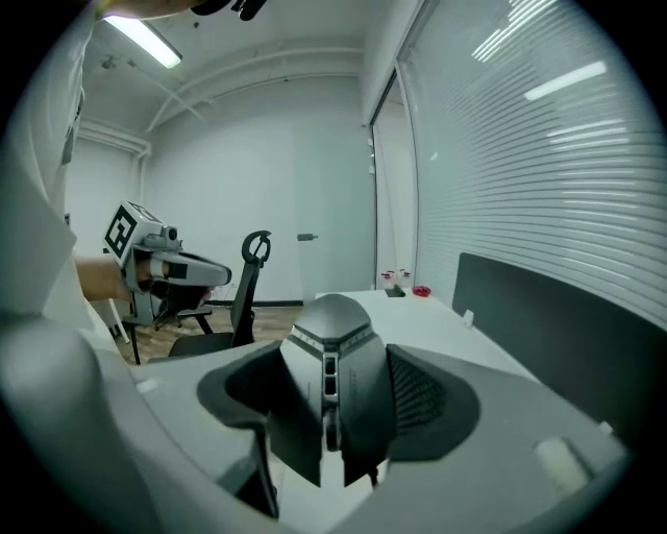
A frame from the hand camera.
Input: From this vantage point, how far off is the point at column 339, row 181? Don't use digits.
Output: One hundred sixty-five centimetres
Input: Under 10 centimetres from the camera, the mouse near column 331, row 343? Answer yes or no.
Output: Yes
Input: Measure the straight-line distance from the mouse near column 331, row 343 to the point at column 359, row 242. Don't use digits.
Output: One hundred seventy-nine centimetres
Input: Is the point at column 228, row 234 more distant from the camera than 130 centimetres? Answer yes or no.
Output: Yes
Input: Quick one: the point at column 467, row 280 nearer the lens than the point at column 369, row 155? Answer yes or no.
Output: Yes
Input: Tell me the distance from the viewpoint to the point at column 339, row 242. Don't use digits.
Output: One hundred eighty centimetres
